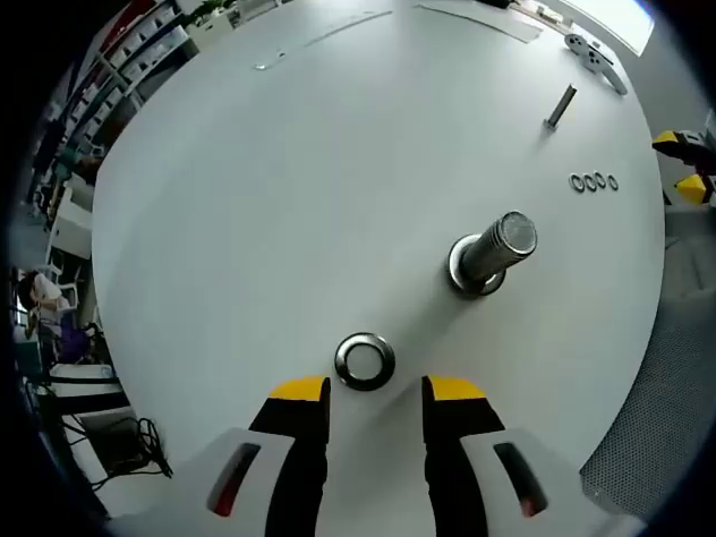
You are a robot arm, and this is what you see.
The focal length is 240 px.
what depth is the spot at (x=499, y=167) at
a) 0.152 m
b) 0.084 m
a
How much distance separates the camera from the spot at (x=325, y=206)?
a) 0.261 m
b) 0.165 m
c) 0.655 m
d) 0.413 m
b
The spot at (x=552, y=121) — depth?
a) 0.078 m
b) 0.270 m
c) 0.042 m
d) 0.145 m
d
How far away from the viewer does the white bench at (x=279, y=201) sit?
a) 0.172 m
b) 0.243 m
a
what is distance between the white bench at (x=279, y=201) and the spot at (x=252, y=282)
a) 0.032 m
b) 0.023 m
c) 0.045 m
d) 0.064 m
d
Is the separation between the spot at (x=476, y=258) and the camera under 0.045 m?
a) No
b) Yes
a
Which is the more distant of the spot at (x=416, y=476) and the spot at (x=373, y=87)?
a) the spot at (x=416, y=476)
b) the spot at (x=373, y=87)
b
